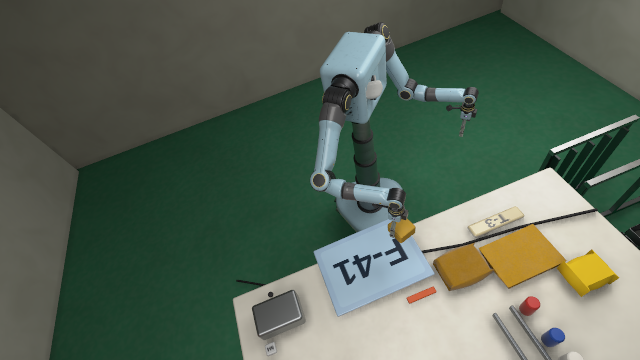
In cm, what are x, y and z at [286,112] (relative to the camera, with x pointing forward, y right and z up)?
(362.9, -36.1, 72.6)

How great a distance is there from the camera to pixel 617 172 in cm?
175.1

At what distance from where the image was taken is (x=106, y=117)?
3.390 meters

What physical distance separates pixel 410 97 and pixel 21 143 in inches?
133.89

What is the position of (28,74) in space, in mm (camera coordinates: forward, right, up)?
(2883, -2493, 902)

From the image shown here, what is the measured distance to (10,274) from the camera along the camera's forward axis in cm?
244.5

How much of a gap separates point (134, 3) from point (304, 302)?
8.990 feet

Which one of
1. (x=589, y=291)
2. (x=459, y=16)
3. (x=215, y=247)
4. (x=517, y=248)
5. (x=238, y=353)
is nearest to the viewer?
(x=589, y=291)

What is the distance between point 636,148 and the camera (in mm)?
2618

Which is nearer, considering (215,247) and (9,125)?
(215,247)

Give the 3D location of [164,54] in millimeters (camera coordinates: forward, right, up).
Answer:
(3131, -1444, 1166)

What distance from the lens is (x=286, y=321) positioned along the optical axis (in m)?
1.515

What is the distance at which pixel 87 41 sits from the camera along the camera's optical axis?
284.9 centimetres

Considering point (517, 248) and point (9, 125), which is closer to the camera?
point (517, 248)

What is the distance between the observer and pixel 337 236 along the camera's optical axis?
2643 millimetres

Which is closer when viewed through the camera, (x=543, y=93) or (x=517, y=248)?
(x=517, y=248)

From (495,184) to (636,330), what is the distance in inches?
56.84

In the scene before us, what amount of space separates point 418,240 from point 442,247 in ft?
0.391

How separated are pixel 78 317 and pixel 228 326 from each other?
1272 mm

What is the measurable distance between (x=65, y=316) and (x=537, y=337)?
10.517 feet

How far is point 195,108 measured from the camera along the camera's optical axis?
11.962ft

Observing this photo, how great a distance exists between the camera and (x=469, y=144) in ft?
9.625

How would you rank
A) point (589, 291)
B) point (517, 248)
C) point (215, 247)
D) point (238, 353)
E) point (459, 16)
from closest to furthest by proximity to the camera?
1. point (589, 291)
2. point (517, 248)
3. point (238, 353)
4. point (215, 247)
5. point (459, 16)
